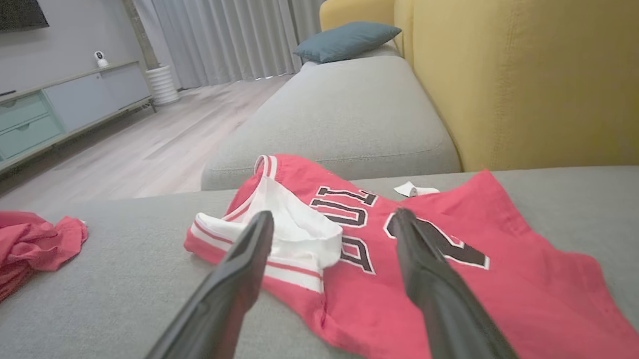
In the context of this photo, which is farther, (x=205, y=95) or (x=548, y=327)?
(x=205, y=95)

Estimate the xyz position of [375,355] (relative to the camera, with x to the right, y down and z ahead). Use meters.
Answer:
(0.035, 0.111, 0.181)

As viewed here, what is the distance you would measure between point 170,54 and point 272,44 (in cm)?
132.2

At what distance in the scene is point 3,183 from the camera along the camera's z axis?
6.325ft

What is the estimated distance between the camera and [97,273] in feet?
1.068

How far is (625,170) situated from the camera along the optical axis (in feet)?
1.160

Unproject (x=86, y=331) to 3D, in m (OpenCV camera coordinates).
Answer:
(-0.205, 0.133, 0.255)

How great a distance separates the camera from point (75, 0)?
8.566ft

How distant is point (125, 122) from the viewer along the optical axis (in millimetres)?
2859

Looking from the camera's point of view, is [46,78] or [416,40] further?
[46,78]

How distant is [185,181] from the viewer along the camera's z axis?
1.428 metres

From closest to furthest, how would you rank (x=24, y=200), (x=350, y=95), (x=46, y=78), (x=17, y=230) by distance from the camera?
(x=17, y=230)
(x=350, y=95)
(x=24, y=200)
(x=46, y=78)

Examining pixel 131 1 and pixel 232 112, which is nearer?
pixel 232 112

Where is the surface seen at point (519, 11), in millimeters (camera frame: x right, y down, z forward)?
(267, -225, 393)

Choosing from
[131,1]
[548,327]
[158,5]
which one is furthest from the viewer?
[158,5]

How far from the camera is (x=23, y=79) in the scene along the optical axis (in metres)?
2.160

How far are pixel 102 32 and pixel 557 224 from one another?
12.184 ft

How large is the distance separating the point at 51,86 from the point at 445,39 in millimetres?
2505

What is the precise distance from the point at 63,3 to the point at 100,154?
1.501 m

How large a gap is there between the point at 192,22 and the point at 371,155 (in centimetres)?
385.4

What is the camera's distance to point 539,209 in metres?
0.294

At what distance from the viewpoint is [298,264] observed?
238 millimetres

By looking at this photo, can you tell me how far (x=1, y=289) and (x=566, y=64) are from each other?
0.742 meters
